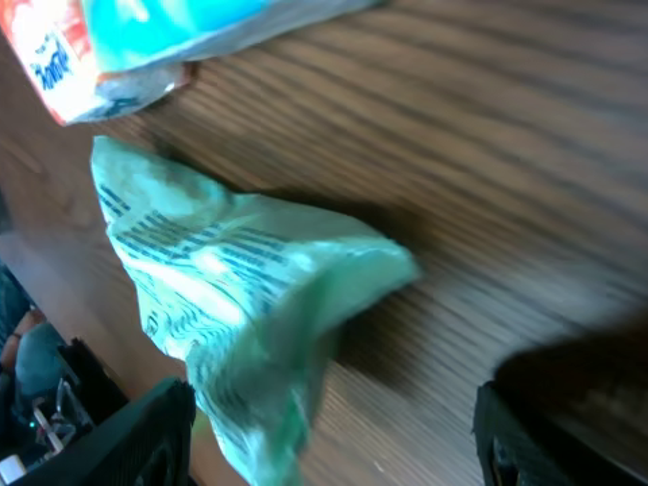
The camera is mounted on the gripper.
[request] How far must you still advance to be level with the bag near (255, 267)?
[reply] Around 0.6 cm.
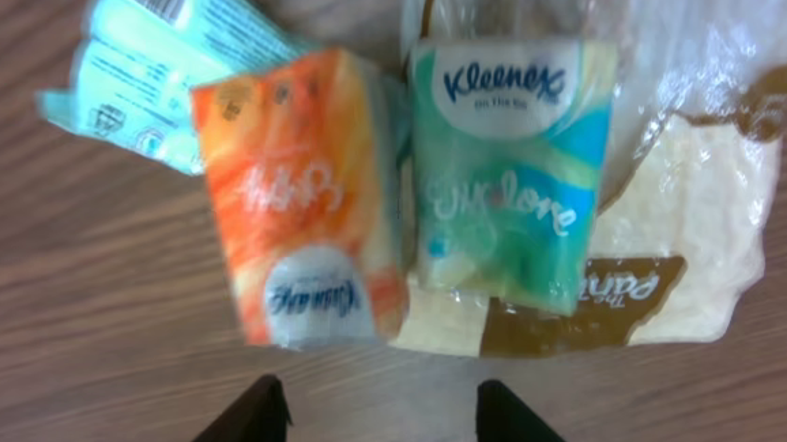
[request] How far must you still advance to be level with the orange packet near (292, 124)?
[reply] Around 4.0 cm.
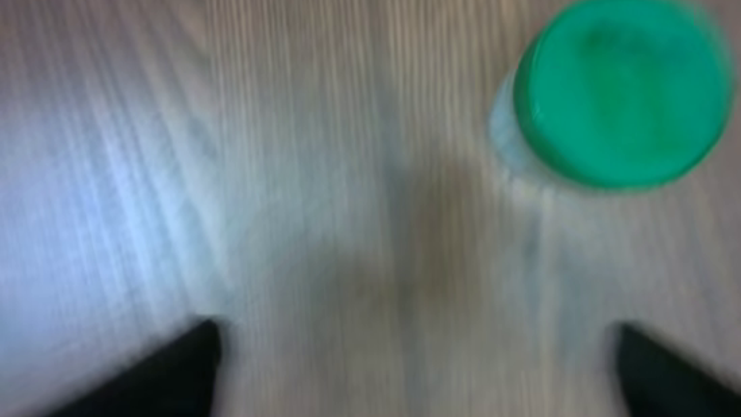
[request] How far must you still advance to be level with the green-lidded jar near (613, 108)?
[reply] Around 6.2 cm.
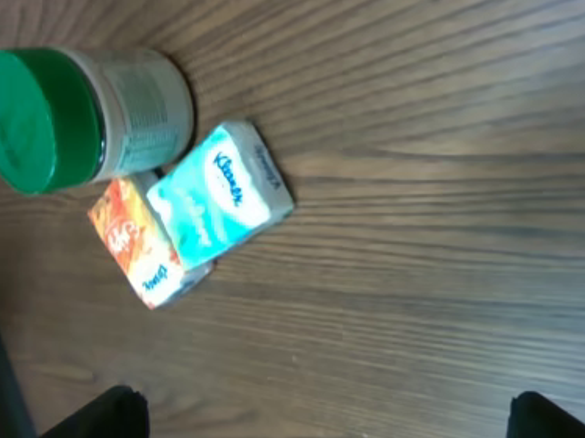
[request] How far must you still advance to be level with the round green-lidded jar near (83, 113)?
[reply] Around 15.2 cm.
